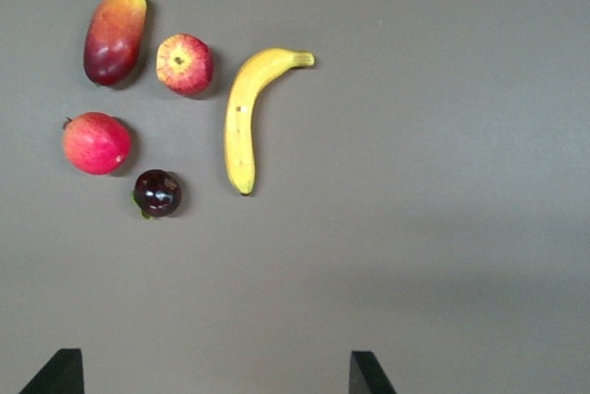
the apple near (182,66) left-right offset relative to the gripper:
Left by 2.4 inches
the fruits near (158,193) distance from fingertips:
16.2 inches
tool tip to the banana near (248,116):
16.5 inches
three-part TCP move to the red fruit near (95,143):
Left by 6.6 inches, up by 3.9 inches, forward by 15.2 inches
the apple near (182,66) ahead of fingertips along the approach axis:
14.9 inches
